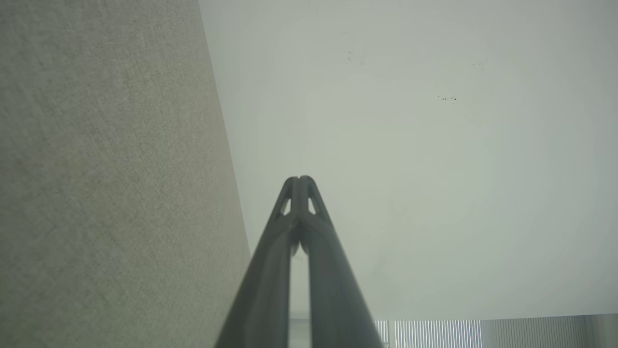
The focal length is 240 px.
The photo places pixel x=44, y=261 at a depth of 12.0 cm.
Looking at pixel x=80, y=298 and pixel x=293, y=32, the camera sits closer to pixel x=80, y=298.
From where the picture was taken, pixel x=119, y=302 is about 17.0 cm away.
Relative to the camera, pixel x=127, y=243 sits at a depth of 17.9 cm.
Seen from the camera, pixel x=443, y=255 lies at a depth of 75.0 cm.
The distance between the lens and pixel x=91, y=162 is 15.0 cm.
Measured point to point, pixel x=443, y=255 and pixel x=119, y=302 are 84.3 cm apart.
